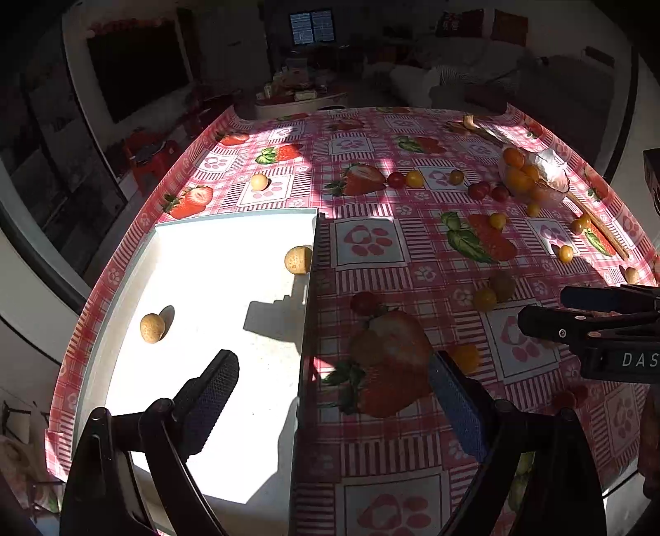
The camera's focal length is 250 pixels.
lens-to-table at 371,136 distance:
42 centimeters
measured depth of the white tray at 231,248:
25 centimeters
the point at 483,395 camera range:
7 centimeters
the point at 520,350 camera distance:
16 centimeters
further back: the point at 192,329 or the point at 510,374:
The point at 192,329
